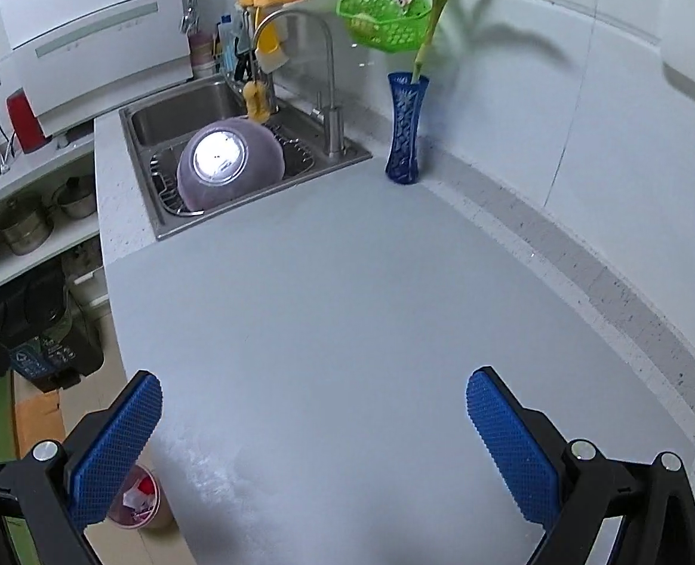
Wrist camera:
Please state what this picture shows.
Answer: The picture shows a kitchen counter with a sink and a blue vase, viewed between two gripper fingers with blue pads.
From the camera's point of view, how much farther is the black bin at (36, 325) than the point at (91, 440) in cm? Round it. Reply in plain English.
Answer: It's 84 cm deeper.
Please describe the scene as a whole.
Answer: A largely empty grey work surface fills the middle of a kitchen, with a metal sink holding a large bowl at its far end. A blue vase with a plant stem stands near the white wall, beneath a bright green basket. To the left, there are shelves with pots and bins on the floor, while two blue-padded gripper fingers appear in the foreground.
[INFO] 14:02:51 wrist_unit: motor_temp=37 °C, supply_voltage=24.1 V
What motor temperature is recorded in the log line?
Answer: The recorded motor temperature is 37 °C.
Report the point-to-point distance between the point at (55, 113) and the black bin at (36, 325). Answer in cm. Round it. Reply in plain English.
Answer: Around 71 cm.
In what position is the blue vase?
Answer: Standing upright
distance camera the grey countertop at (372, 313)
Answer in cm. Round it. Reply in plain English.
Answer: That's 42 cm.
